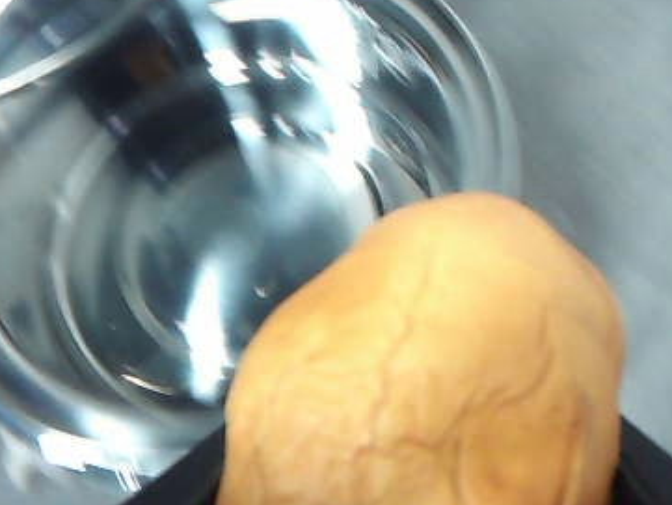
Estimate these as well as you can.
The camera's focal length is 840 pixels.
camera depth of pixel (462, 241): 9.5 cm
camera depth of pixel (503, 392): 8.6 cm
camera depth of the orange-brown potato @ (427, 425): 8.4 cm
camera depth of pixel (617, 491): 10.1 cm
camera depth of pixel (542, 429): 8.7 cm
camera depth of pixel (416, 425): 8.4 cm
